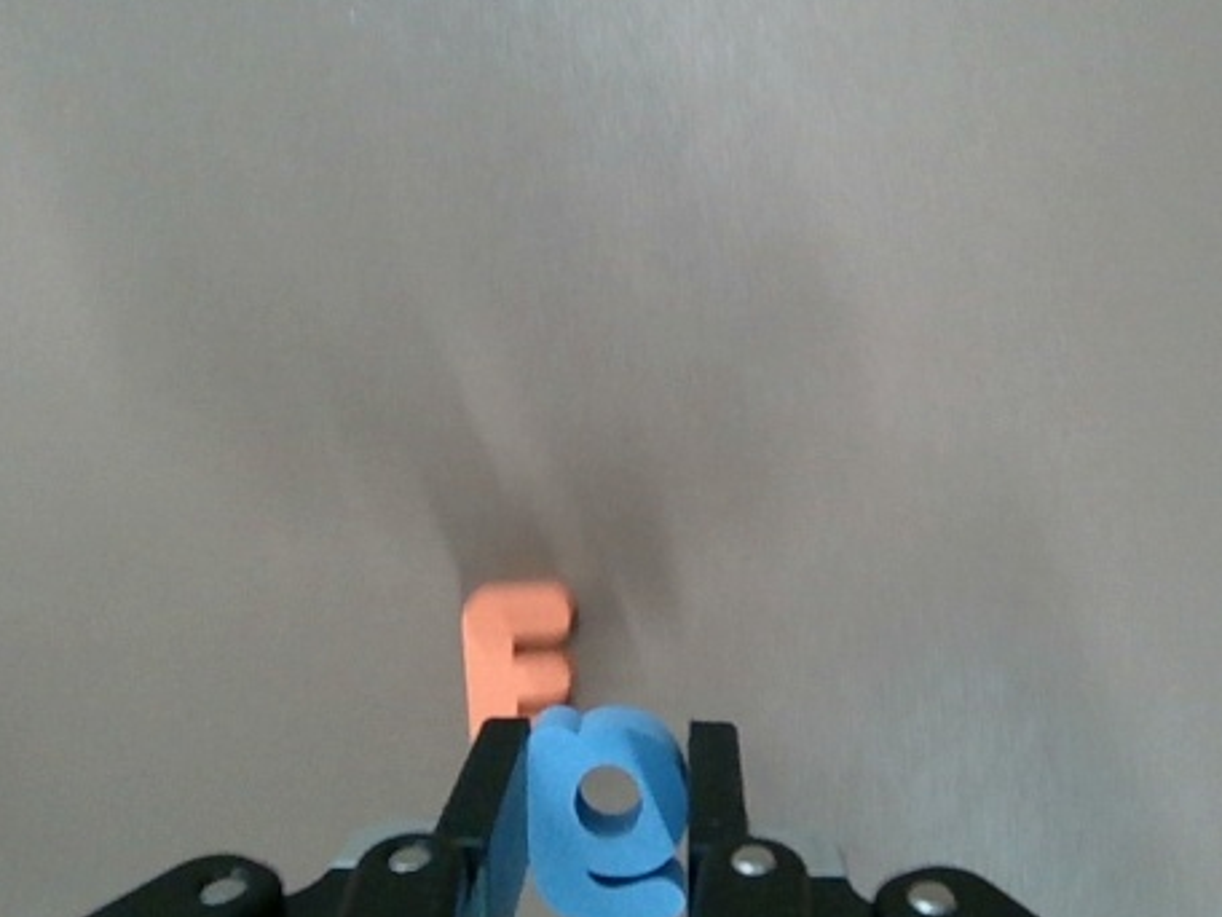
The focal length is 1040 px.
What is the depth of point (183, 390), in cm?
19.9
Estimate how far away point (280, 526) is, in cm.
20.1
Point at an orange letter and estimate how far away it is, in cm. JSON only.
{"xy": [518, 652], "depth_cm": 19.7}
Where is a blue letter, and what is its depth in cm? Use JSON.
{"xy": [612, 827], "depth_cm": 15.2}
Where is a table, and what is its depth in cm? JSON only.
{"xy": [129, 411], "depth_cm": 20.0}
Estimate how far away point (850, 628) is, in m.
0.197
